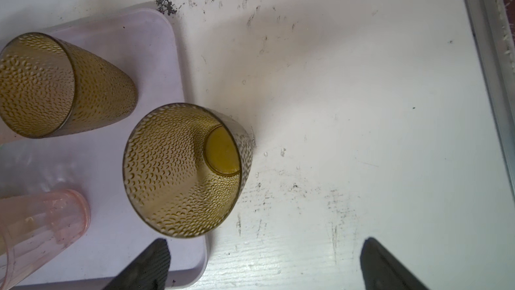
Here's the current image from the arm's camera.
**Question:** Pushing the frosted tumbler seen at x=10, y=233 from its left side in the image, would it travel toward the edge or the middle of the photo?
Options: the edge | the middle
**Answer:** the middle

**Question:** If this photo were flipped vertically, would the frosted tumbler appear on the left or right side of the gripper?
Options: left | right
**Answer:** left

